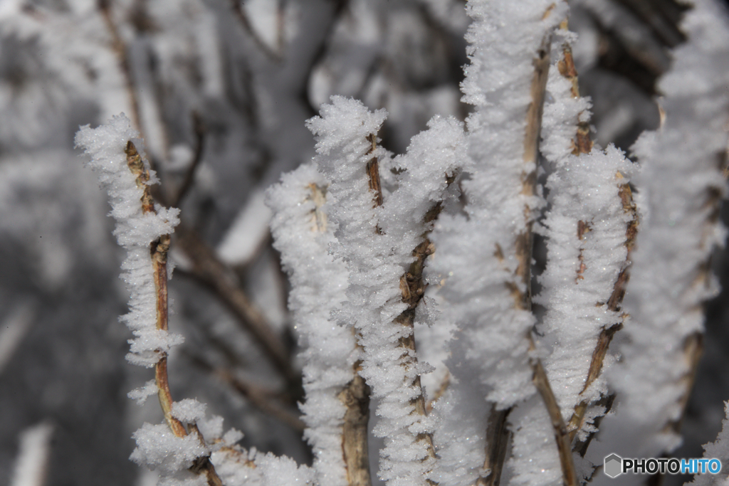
The z-distance from the camera to the out-of-focus branch at (235, 299) is 19.8 centimeters.
The distance between the lens and the spot at pixel (475, 352) is 4.8 centimeters.
distance from the out-of-focus branch at (235, 299) to the spot at pixel (512, 181) is roughly 16.2 centimeters
